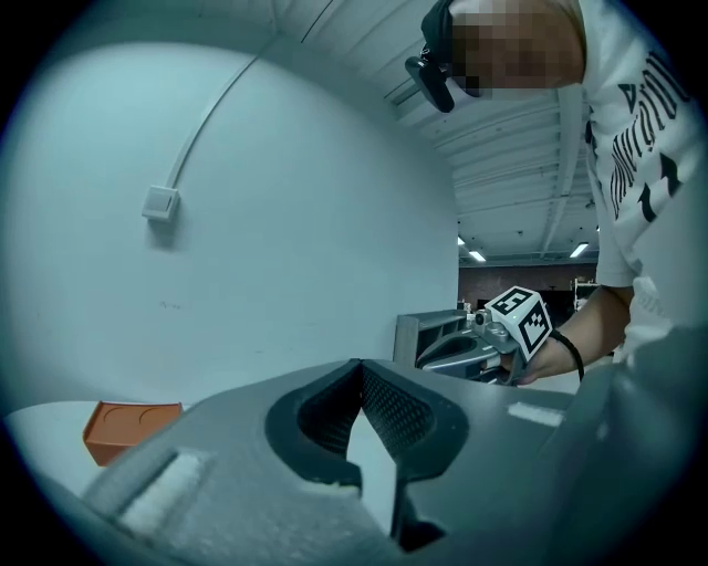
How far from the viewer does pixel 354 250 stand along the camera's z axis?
0.724 m

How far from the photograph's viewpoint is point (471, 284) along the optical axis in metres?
5.066

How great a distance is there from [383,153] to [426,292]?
0.940 metres

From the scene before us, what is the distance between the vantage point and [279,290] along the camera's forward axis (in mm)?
533

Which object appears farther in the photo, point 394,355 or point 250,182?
point 394,355

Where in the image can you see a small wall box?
(162, 202)

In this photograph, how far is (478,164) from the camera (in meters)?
1.392

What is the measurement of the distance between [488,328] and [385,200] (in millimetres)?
819

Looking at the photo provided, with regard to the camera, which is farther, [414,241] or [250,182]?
[414,241]

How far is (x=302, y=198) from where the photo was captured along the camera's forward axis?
570 millimetres

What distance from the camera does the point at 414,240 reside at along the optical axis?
101.4 cm

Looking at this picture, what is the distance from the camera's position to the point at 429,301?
1.148 metres

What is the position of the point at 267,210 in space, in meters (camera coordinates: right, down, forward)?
(-0.294, -0.237, 0.496)

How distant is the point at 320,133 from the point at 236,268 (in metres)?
0.670

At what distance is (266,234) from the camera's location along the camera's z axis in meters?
0.500

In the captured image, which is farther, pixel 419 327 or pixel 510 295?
pixel 419 327

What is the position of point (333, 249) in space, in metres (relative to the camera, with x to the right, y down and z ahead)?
(-0.087, -0.129, 0.657)

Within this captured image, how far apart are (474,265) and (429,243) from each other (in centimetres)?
518.1
